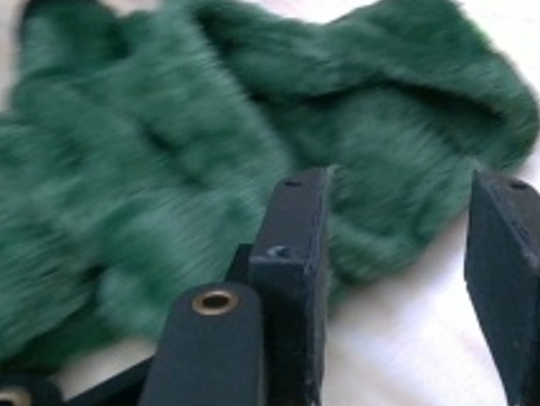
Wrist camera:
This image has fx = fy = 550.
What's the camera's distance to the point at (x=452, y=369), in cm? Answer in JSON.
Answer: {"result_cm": 15.8}
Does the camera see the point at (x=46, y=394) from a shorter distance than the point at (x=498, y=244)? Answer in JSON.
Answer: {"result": true}
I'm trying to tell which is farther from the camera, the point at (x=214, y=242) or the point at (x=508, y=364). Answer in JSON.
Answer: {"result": "point at (x=214, y=242)"}
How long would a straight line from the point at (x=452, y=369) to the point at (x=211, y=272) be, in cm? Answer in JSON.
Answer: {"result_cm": 7.5}
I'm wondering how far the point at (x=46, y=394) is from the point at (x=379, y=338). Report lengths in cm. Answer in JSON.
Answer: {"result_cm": 12.2}
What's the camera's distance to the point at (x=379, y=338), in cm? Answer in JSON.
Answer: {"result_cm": 16.8}
